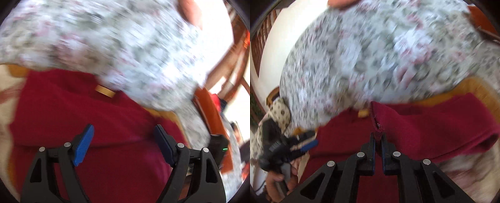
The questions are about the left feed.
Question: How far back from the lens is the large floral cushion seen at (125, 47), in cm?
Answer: Roughly 24.0cm from the viewpoint.

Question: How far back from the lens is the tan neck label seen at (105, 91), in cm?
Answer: Roughly 27.0cm from the viewpoint.

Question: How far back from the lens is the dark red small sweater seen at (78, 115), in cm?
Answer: Roughly 17.5cm from the viewpoint.

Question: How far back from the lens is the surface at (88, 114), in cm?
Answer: Roughly 19.7cm from the viewpoint.

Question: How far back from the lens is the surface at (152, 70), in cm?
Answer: Roughly 31.9cm from the viewpoint.

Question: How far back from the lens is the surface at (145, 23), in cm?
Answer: Roughly 22.5cm from the viewpoint.

